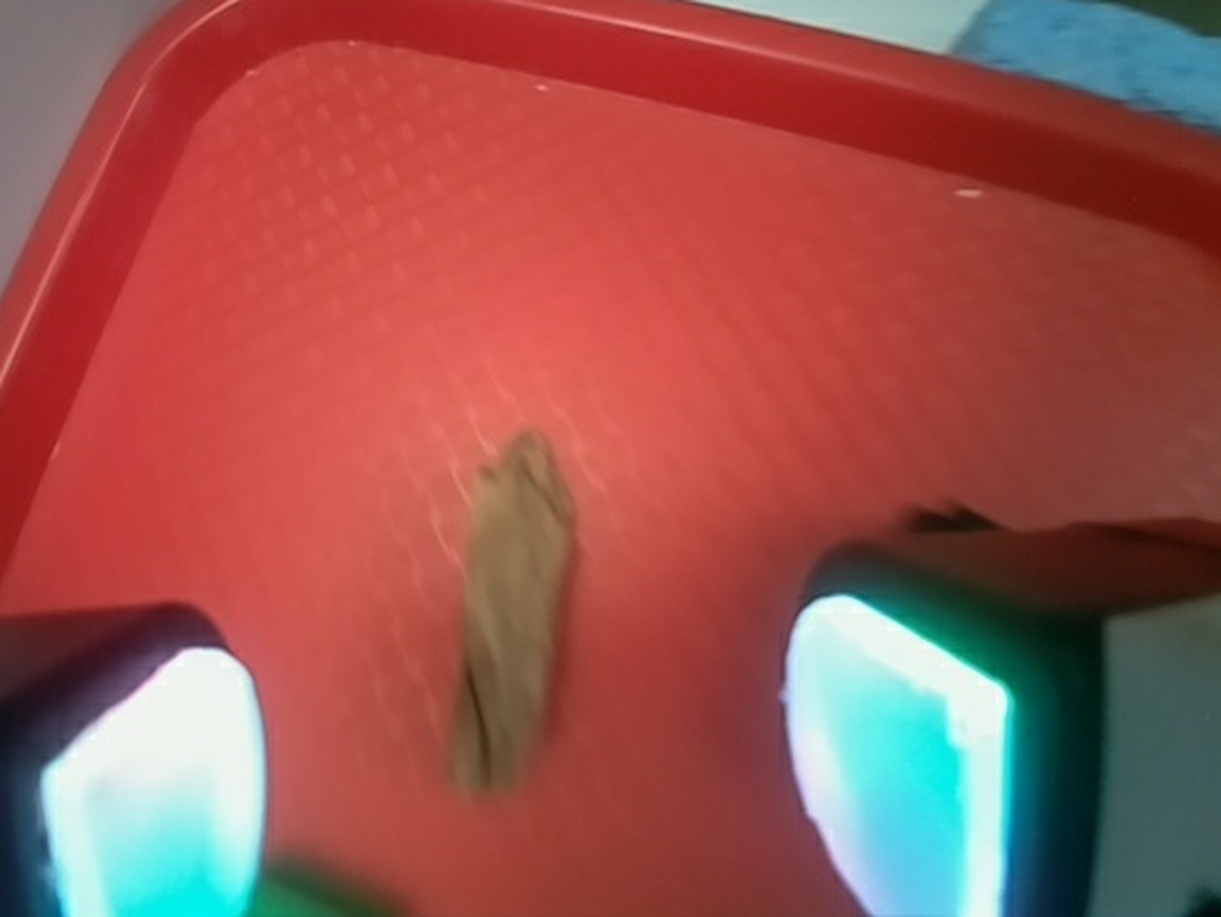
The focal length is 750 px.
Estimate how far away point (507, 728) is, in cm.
12.9
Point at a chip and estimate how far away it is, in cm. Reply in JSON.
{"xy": [519, 607], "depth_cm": 13.6}
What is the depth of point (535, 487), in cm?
14.6
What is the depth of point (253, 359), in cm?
16.9
